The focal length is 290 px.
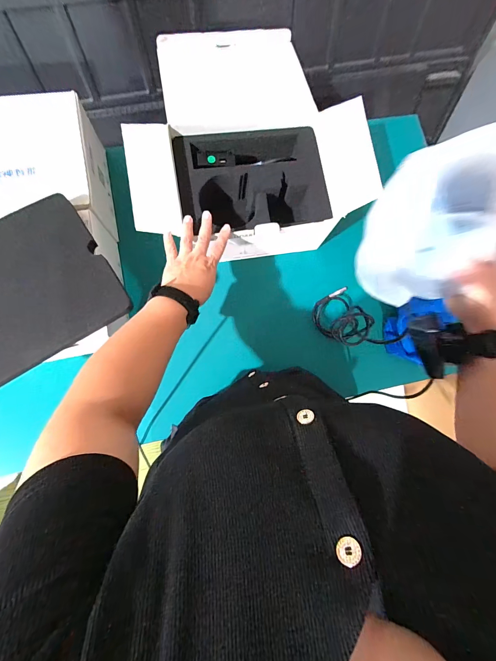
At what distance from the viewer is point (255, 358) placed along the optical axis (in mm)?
565

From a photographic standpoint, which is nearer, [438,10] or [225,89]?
[225,89]

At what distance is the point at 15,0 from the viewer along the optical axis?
55.9 cm

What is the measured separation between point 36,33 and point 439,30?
980mm

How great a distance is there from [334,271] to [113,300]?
423mm

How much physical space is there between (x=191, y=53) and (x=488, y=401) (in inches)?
28.83

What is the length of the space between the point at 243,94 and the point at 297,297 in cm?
39.3

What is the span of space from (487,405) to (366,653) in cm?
28.3

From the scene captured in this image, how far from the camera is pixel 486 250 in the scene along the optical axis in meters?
0.234

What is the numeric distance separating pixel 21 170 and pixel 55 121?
96mm

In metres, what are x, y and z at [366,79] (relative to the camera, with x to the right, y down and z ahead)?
(0.327, -0.692, 0.790)

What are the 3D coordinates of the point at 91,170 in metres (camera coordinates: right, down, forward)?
(-0.259, -0.265, 0.475)

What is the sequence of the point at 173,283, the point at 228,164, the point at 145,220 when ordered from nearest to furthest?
the point at 173,283 < the point at 145,220 < the point at 228,164

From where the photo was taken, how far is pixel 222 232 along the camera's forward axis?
1.477 ft

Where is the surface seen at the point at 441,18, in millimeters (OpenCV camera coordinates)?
(500, -806, 740)

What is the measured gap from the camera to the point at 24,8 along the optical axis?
570 millimetres

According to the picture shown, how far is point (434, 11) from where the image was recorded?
0.723m

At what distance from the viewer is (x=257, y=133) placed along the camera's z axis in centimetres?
52.1

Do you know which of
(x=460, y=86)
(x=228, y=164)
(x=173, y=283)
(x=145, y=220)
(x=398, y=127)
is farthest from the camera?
(x=460, y=86)

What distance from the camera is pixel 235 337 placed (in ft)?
1.856

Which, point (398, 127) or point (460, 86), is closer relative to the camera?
point (398, 127)

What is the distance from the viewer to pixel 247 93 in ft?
1.745

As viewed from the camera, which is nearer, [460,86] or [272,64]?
[272,64]
